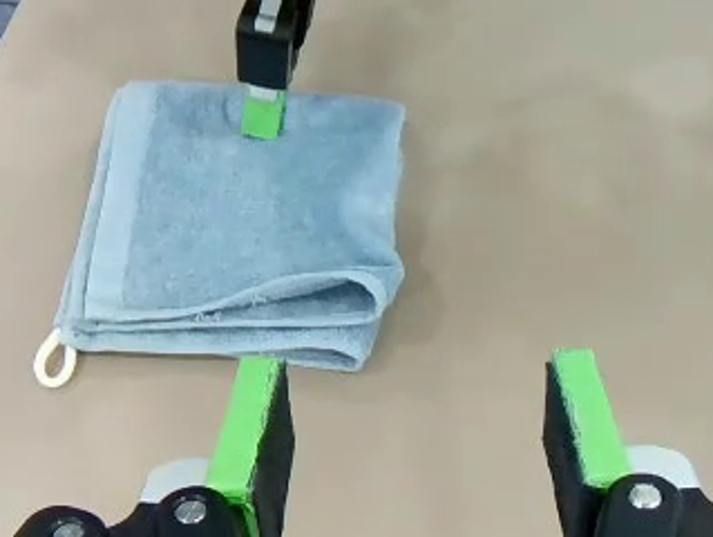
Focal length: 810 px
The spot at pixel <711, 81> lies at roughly 21.1 in from the camera.
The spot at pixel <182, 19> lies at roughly 21.9 in from the camera.
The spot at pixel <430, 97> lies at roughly 20.5 in from the camera.
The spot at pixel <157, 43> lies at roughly 21.4 in from the camera.
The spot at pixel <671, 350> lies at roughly 16.7 in from the camera.
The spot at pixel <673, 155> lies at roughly 19.6 in from the camera.
